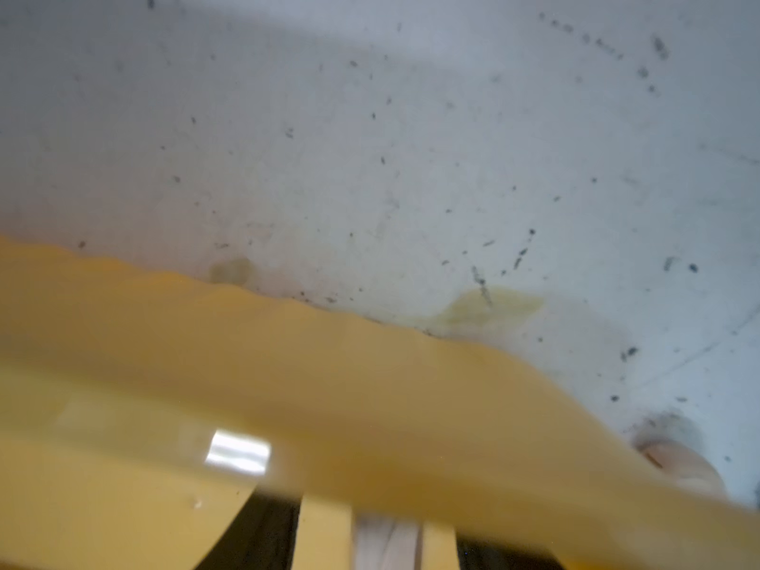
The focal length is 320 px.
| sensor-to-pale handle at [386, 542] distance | 4.1 in |
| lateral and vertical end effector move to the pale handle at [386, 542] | 0.2 in to the right and 1.2 in down |
